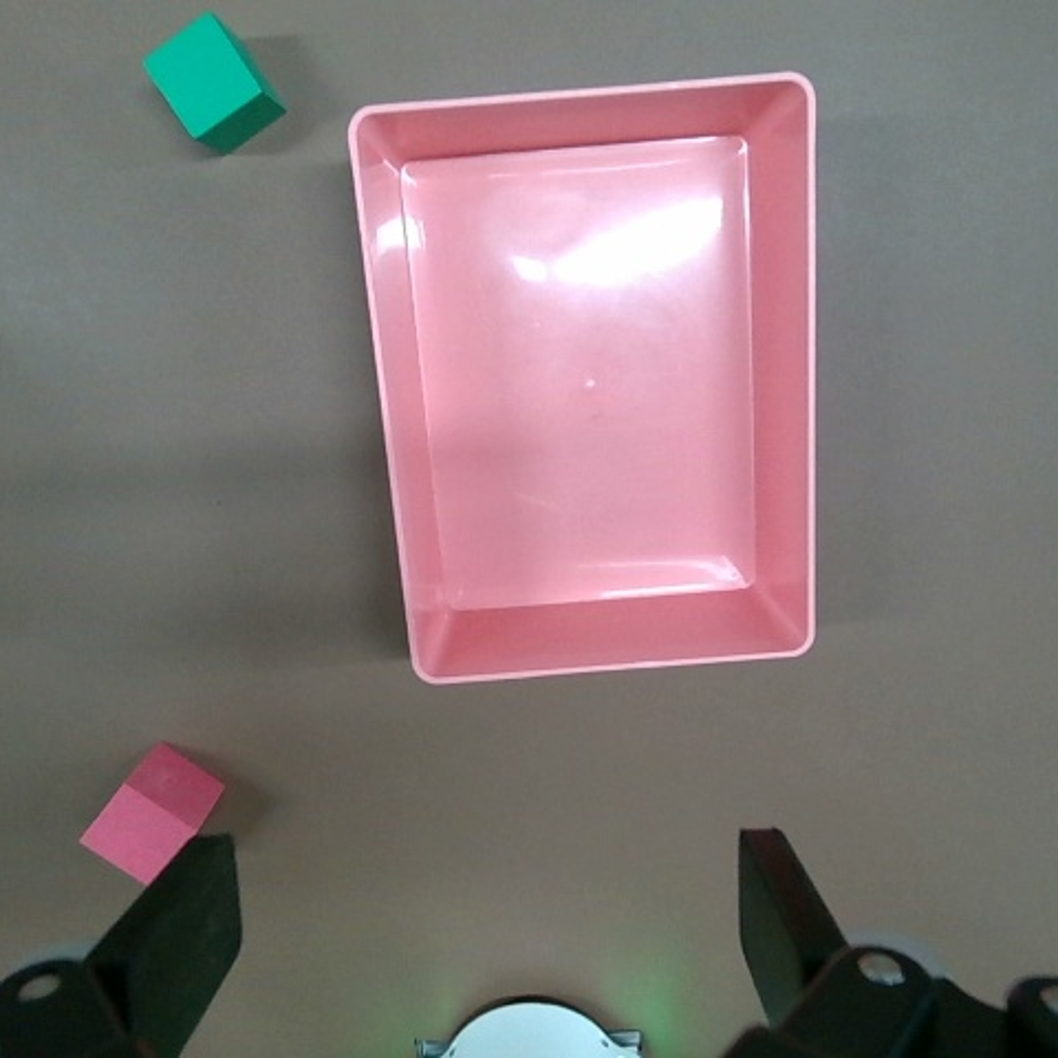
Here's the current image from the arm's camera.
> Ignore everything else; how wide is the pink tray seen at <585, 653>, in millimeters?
242 millimeters.
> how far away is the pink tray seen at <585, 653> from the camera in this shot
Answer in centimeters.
52.5 centimeters.
